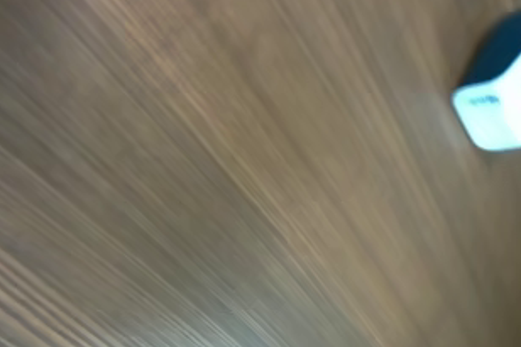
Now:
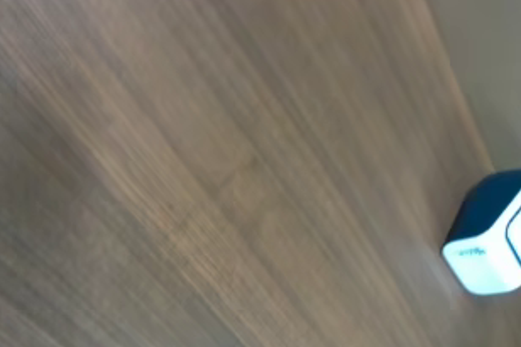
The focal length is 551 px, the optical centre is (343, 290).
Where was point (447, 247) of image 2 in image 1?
[458, 94]
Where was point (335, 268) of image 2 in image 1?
[338, 109]
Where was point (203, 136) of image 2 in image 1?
out of view
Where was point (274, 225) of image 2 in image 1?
[272, 54]
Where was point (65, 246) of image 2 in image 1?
[32, 60]
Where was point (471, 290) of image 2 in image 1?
[479, 144]
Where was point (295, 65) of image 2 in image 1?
out of view
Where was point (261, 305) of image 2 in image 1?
[258, 145]
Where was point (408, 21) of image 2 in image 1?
out of view
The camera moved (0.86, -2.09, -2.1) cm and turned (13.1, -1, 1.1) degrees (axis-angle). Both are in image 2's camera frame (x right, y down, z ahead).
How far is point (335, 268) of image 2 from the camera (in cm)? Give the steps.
In image 1: (338, 109)
Lens distortion: small
Without the rotation = (338, 109) rotated by (-13.1, 1, -1.1) degrees = (346, 241)
Shift in y = 241 - 268 = -27 px
Pixels from centre = 241 - 290 = -49 px
Depth = (focal length * move down - pixels from centre * move ahead) / shift = (551 * (-2.09) - (-49) * (-2.1)) / (-27) = (-1151.59 - 102.9) / (-27) = -1254.49 / (-27) = 46.5 cm
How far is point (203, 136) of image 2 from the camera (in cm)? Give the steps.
In image 1: out of view, so can't triangulate
Depth ≈ 36.2 cm
